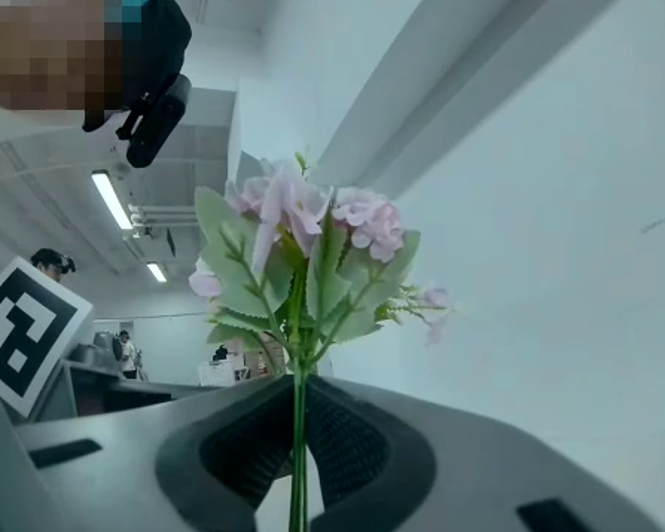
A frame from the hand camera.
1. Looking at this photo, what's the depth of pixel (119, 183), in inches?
74.8 inches
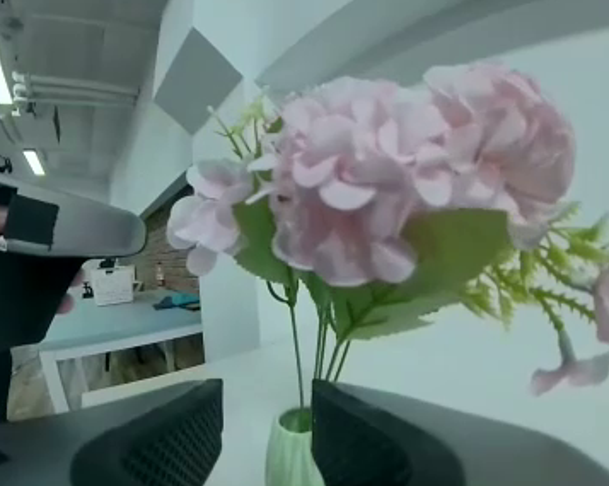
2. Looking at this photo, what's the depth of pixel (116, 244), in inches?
4.4 inches
